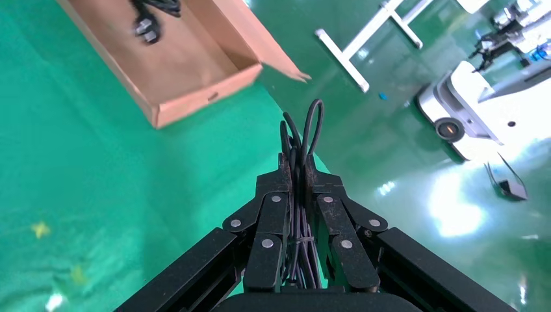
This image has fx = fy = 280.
From where this photo was taken, how far away is point (173, 31)? Answer in a sentence.
Answer: The scene depth at point (173, 31) is 44.2 cm.
From where this photo was taken, how far away is point (431, 183)? Answer in a sentence.
Answer: The scene depth at point (431, 183) is 61.9 cm.
From where this photo was taken, how far away is point (137, 67)? Answer in a sentence.
Answer: The scene depth at point (137, 67) is 39.1 cm.
